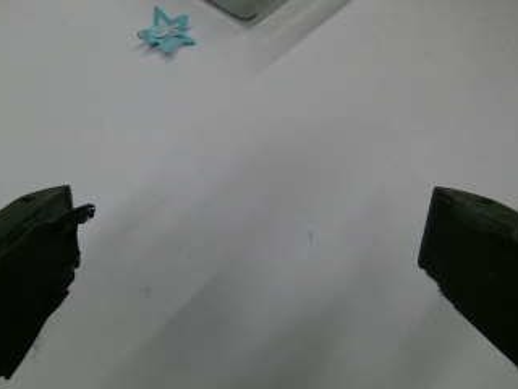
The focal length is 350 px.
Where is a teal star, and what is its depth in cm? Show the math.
Position in the image: (165, 29)
Edges: (153, 21), (193, 45)
Apparent size = sqrt((193 - 153)**2 + (45 - 21)**2) = 47 px
Physical size ~ 2.6 cm
Distance from the camera = focal length * physical size / apparent size = 350 * 2.6 / 47 = 19.4 cm
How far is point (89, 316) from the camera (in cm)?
13.3
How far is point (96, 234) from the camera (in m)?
0.147
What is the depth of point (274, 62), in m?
0.181
